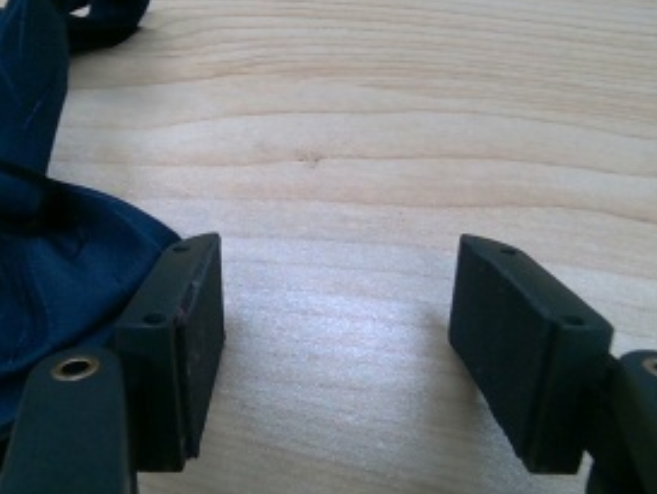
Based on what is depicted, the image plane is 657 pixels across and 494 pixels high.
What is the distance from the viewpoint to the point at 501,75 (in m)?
0.153

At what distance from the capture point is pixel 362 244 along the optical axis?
122 mm

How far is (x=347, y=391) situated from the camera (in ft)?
0.345

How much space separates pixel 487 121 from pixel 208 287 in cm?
9.6

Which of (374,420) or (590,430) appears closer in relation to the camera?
(590,430)

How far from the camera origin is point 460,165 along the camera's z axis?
0.446 ft

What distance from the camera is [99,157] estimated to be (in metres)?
0.131

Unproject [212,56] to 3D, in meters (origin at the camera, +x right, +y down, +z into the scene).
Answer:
(-0.034, -0.055, 0.151)

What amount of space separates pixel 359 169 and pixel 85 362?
0.284 feet

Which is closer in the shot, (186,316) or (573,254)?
(186,316)

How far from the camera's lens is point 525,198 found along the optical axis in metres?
0.132

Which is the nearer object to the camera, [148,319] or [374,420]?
[148,319]

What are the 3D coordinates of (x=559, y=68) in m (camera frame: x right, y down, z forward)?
(0.067, -0.052, 0.156)

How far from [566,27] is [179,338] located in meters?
0.157

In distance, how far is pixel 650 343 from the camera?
0.114 m

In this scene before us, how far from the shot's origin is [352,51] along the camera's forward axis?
15.5cm

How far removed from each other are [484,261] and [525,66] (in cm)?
9.4
